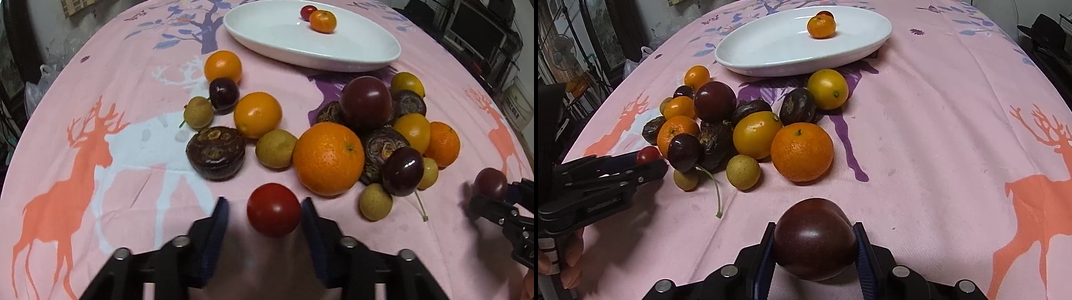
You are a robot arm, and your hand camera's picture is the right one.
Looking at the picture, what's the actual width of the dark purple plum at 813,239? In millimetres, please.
40 mm
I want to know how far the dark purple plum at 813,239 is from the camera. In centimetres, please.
9.7 cm
